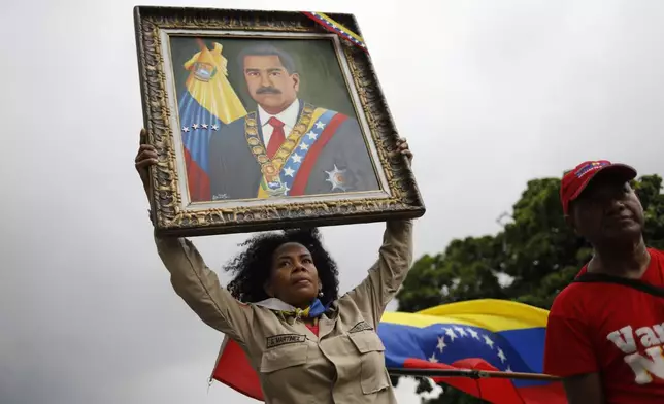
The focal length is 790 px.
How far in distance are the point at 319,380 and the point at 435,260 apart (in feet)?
51.7

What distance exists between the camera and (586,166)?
9.60 feet

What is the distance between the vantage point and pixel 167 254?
11.9ft

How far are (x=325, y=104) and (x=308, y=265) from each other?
880 millimetres

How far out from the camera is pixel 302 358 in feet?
11.7

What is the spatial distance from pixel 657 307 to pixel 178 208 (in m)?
2.00

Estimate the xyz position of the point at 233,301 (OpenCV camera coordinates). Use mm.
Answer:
(-470, 475, 3787)

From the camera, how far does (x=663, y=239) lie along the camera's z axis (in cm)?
1420

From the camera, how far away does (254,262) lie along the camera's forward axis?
446 centimetres

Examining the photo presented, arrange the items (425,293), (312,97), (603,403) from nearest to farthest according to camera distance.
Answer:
(603,403) → (312,97) → (425,293)

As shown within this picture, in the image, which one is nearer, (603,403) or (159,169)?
(603,403)

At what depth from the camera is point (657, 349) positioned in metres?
2.70

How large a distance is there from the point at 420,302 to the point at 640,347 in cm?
1512

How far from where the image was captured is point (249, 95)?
4172mm

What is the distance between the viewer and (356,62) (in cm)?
451

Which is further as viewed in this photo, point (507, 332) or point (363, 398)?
point (507, 332)

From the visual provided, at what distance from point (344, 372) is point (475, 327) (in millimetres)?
3948

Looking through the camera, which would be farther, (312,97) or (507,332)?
(507,332)

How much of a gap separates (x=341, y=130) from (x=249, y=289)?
3.36 ft

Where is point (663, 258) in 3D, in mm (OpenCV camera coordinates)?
(1251, 212, 2992)

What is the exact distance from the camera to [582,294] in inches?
114

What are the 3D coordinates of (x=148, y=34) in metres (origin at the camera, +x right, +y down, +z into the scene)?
(-0.96, -0.88, 4.18)

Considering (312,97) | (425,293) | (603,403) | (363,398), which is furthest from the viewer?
(425,293)
